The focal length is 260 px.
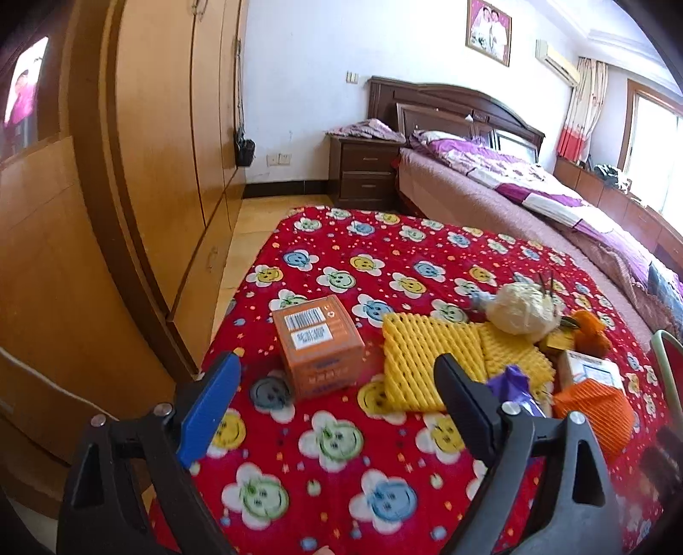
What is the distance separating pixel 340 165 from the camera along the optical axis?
62.03 inches

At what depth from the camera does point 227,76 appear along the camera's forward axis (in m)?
0.866

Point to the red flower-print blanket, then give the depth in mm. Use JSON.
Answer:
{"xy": [341, 469], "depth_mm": 126}

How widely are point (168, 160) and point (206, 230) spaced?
354 millimetres

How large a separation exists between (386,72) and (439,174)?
3.392ft

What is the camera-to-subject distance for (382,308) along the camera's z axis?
0.238 m

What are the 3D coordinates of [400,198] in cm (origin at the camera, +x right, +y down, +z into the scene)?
(41.6, -56.0, 166.7)

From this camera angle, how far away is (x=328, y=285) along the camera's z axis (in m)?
0.258

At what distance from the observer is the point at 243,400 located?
156 mm

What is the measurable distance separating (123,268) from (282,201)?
1.595m

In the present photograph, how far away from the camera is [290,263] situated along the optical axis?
283 mm

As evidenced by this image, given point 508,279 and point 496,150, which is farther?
point 496,150

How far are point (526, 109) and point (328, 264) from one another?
3.039 metres

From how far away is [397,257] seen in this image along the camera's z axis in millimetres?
309

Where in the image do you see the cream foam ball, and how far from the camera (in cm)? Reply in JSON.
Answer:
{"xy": [520, 309], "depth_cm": 18.0}

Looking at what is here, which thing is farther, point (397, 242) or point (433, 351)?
point (397, 242)

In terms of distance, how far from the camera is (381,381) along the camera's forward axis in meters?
0.177

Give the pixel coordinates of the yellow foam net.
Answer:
[427,363]

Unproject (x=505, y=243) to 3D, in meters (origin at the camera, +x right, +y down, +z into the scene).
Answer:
(0.280, -0.065, 0.372)

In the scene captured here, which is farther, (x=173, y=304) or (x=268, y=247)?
(x=173, y=304)

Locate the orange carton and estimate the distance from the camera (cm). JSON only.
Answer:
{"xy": [318, 349], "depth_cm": 13.8}
